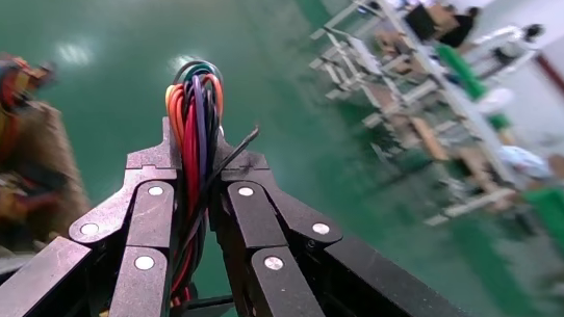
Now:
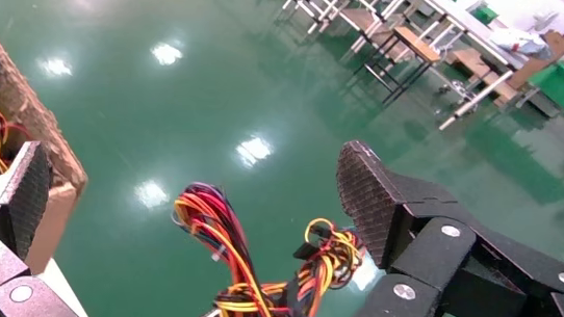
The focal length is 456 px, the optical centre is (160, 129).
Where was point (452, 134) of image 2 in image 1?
[438, 228]
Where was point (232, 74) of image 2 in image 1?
[247, 120]
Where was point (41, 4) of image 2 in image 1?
[84, 10]
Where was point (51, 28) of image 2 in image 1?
[88, 37]
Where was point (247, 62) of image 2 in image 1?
[263, 111]
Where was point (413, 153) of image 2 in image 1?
[397, 239]
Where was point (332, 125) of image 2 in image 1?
[328, 193]
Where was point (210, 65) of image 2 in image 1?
[228, 107]
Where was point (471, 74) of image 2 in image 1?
[471, 174]
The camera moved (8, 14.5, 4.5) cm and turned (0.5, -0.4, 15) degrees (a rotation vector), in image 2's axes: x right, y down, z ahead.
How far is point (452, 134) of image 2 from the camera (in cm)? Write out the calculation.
Same point in image 1: (438, 228)
Lens distortion: small
Without the rotation = (438, 228) rotated by (-0.5, 0.4, -15) degrees = (459, 156)
Parallax in y = 156 − 134 = 22 px
Pixels from centre = 156 − 129 = 27 px
Depth = (focal length × move down − pixels from centre × move ahead) ÷ parallax = (456 × 14.5 − 27 × 4.5) ÷ 22 = (6612 − 121.5) ÷ 22 = 6490.5 ÷ 22 = 295.0 cm
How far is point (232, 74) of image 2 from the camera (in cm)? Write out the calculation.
Same point in image 1: (247, 120)
Lens distortion: small
Without the rotation = (247, 120) rotated by (-0.5, 0.4, -15) degrees = (245, 101)
Parallax in y = 101 − 74 = 27 px
Pixels from centre = 101 − 129 = -28 px
Depth = (focal length × move down − pixels from centre × move ahead) ÷ parallax = (456 × 14.5 − (-28) × 4.5) ÷ 27 = (6612 − (-126)) ÷ 27 = 6738 ÷ 27 = 249.6 cm
